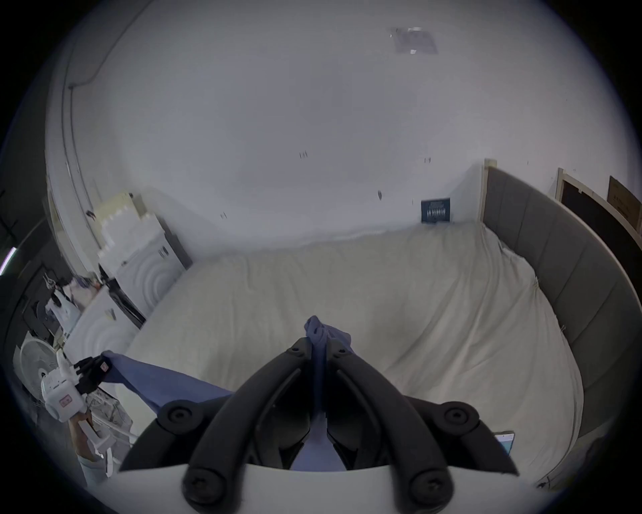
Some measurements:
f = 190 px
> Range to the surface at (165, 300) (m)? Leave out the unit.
0.955
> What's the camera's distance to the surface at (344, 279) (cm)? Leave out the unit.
74.1
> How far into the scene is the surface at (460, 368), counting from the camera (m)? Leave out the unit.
0.341
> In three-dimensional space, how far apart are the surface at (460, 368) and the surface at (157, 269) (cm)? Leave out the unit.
176.9
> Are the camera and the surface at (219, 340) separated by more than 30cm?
yes
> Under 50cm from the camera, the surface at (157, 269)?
no
